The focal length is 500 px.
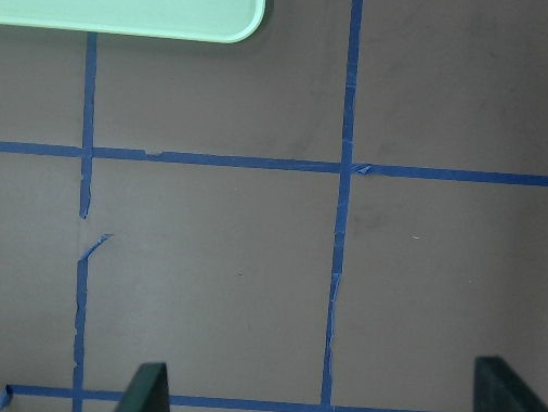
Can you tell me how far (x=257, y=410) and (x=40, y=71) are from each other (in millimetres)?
386

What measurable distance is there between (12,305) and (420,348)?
0.40m

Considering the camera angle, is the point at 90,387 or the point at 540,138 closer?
the point at 540,138

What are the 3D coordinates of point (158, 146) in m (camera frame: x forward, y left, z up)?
(0.474, 0.109, 0.056)

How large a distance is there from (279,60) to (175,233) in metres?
0.19

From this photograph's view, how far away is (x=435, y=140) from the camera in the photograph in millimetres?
471

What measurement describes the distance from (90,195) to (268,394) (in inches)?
10.19

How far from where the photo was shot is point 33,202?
481 mm

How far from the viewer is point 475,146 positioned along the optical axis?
471 mm

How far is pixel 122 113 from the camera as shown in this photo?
470mm

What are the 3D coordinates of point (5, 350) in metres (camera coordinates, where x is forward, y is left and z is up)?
(0.499, 0.262, -0.142)

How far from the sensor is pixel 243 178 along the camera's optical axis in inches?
18.77

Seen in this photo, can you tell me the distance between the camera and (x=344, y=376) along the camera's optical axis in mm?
499

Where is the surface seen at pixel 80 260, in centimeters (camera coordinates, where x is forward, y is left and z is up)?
(48.7, 18.6, -5.3)

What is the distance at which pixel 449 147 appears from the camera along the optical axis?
1.547 feet

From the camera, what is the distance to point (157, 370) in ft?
0.47

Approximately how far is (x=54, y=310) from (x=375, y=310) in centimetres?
31.1

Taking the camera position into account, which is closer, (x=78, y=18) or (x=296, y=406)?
(x=78, y=18)

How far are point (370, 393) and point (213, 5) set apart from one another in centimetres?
40.0

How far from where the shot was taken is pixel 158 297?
49.1 cm

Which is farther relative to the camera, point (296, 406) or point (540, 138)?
point (296, 406)
